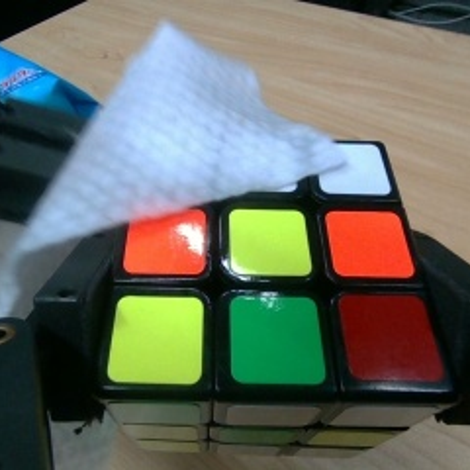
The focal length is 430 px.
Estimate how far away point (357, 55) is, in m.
0.378
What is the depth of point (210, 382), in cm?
7.2
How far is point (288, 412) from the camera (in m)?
0.075
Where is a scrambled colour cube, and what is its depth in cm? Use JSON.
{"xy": [267, 302], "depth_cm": 8.1}
